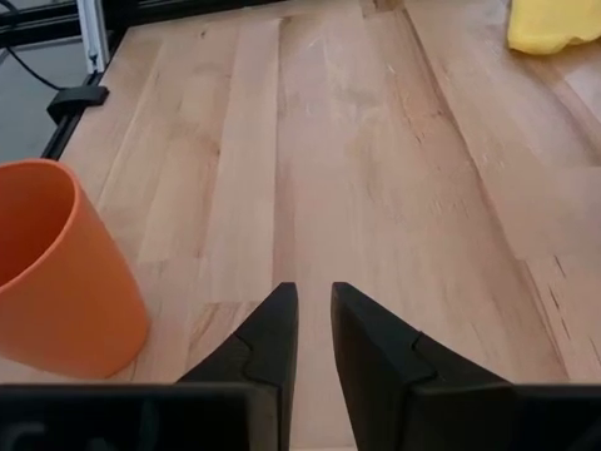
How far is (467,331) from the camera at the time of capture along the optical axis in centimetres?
21.0

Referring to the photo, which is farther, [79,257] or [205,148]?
[205,148]

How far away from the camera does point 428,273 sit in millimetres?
233

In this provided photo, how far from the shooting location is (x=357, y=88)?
35.6 cm

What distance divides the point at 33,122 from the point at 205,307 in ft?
6.947

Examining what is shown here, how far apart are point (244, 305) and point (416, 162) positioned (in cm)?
15.6

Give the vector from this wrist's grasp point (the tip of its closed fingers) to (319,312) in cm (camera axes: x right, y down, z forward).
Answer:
(0.5, 2.9, 11.5)

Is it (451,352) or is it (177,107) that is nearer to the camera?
(451,352)

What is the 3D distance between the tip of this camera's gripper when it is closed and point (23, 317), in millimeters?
113

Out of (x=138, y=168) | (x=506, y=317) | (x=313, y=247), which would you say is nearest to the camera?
(x=506, y=317)

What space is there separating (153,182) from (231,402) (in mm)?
299

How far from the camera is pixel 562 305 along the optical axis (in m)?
0.214

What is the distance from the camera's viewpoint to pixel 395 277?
234 millimetres

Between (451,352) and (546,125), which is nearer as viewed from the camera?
(451,352)

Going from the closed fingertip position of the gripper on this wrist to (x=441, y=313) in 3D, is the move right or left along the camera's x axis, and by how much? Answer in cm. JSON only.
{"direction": "right", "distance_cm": 6.9}

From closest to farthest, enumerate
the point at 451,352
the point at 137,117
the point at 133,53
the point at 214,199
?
the point at 451,352 < the point at 214,199 < the point at 137,117 < the point at 133,53

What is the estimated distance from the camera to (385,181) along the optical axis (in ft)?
0.929

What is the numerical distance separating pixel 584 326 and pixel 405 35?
0.309 meters

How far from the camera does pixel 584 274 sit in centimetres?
22.3

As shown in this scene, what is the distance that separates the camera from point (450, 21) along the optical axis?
409 mm

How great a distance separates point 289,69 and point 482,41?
0.178m

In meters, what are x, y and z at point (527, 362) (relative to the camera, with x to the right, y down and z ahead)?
(0.108, 0.065, 0.197)

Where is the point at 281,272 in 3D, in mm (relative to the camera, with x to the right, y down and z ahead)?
(-12, 28, 244)

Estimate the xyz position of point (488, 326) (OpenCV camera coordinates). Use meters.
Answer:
(0.095, 0.051, 0.210)

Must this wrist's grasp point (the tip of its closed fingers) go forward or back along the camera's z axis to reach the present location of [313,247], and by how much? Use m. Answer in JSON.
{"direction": "forward", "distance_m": 0.144}

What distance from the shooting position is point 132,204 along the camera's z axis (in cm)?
29.6

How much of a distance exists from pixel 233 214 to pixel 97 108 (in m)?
0.220
